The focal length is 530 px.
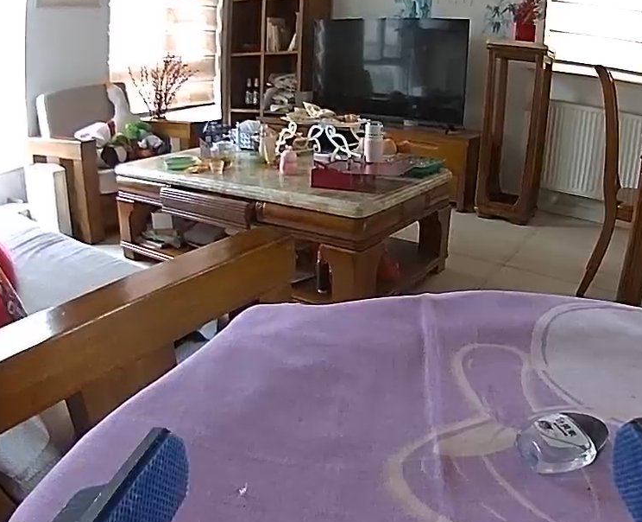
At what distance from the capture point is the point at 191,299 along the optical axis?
3.022 feet

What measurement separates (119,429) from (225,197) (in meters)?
1.810

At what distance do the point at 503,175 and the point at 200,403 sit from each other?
3.354 meters

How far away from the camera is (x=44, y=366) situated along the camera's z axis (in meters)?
0.691

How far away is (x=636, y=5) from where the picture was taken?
277.1 centimetres

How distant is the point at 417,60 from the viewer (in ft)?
11.330

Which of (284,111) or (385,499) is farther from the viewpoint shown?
(284,111)

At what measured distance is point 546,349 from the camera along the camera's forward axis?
366 mm

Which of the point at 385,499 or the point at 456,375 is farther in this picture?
the point at 456,375

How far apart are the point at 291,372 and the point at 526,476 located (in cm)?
16.9

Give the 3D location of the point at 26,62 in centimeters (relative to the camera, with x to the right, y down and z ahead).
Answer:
(-195.4, -127.7, 290.9)

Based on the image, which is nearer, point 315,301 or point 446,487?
point 446,487

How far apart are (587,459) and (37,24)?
3735mm

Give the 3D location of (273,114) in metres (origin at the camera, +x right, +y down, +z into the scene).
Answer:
(-0.385, -1.116, 3.972)

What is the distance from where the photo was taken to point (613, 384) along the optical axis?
0.321 m

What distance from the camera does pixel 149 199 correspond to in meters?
2.333

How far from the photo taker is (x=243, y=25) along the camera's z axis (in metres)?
4.188

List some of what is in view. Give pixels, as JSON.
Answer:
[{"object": "small clear plastic wrapper", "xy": [561, 442]}]
